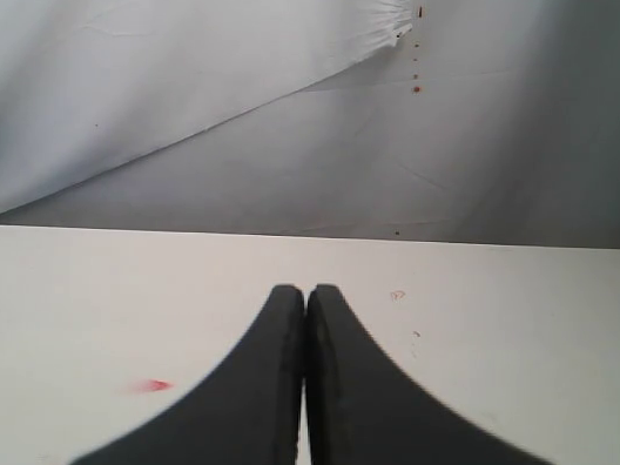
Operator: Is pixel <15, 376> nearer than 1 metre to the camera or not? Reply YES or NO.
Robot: YES
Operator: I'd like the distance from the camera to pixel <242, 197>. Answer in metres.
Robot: Roughly 1.010 metres.
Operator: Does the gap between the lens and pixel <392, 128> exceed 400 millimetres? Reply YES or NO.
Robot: YES
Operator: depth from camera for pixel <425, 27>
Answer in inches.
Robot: The camera is 34.4 inches from pixel <425, 27>.
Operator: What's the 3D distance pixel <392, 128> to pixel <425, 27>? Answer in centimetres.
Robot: I get 16.3 centimetres.
